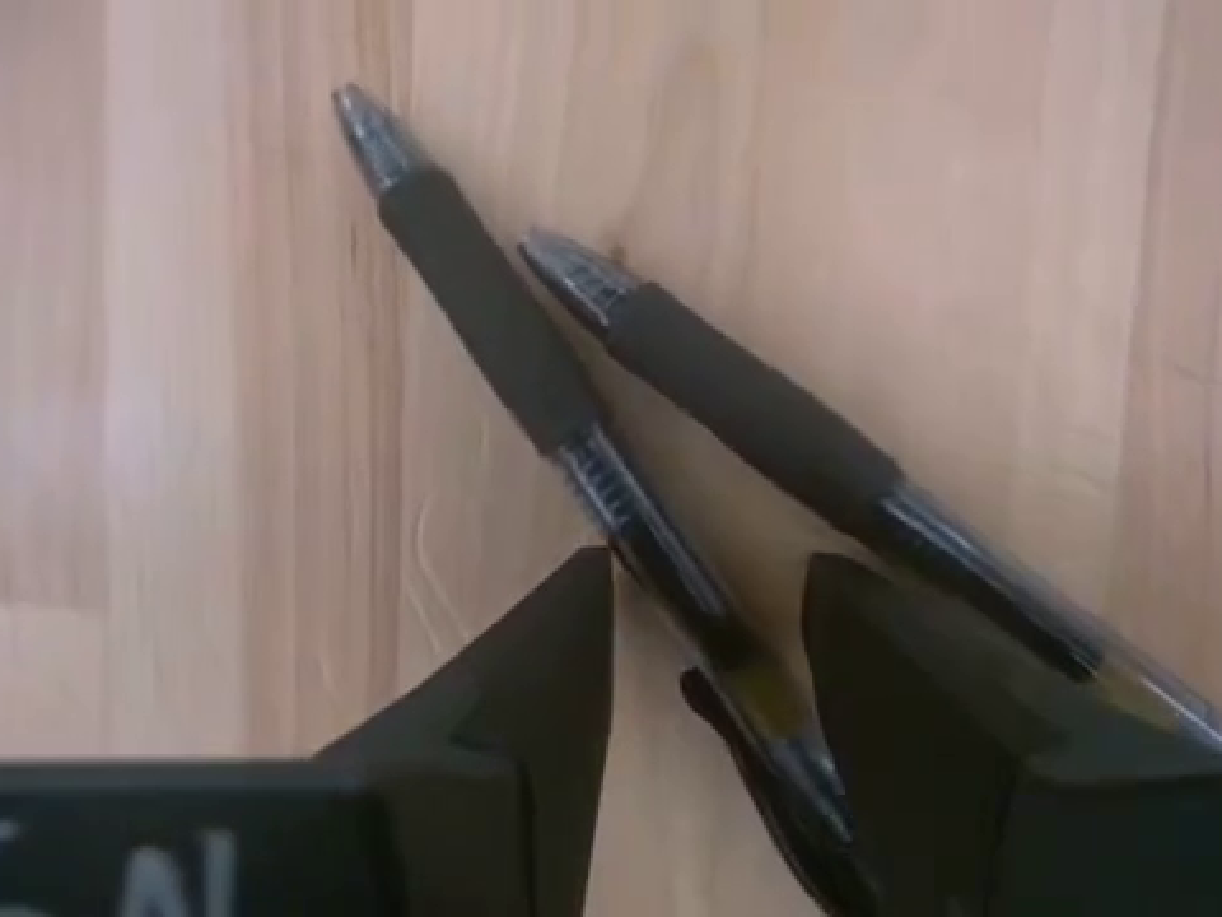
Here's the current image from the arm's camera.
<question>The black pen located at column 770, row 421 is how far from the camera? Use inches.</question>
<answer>3.5 in</answer>
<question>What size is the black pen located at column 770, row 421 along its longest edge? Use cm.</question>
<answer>9.1 cm</answer>
